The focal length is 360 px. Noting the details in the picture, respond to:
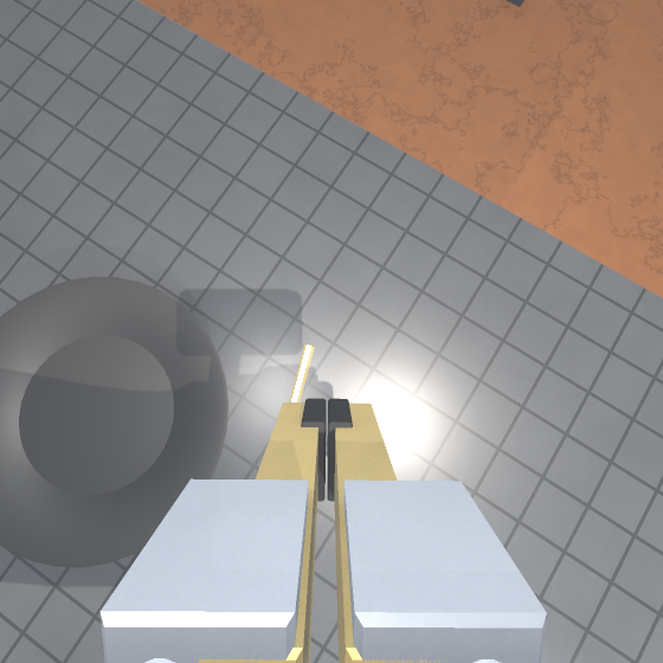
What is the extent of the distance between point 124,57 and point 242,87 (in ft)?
0.369

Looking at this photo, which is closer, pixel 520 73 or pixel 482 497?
pixel 482 497

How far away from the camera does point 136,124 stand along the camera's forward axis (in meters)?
0.320

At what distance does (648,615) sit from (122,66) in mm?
604

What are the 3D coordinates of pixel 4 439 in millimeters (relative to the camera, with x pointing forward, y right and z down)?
(274, -246, 81)

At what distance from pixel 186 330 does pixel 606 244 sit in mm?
1285

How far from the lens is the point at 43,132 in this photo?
32.0 cm

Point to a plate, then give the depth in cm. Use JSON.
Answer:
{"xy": [102, 418], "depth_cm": 27.8}

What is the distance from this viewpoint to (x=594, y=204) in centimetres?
112.6

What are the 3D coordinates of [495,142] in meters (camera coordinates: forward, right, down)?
(1.163, 0.524, -0.603)

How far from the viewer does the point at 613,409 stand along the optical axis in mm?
276

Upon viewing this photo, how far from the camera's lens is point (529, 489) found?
269 mm

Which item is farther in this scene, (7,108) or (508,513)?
(7,108)

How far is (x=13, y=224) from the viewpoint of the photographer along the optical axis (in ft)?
1.010

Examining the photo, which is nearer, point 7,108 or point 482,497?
point 482,497

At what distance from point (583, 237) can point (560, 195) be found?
14.7 cm

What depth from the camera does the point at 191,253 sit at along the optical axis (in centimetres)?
30.1

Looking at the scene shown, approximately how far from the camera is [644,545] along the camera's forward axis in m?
0.262
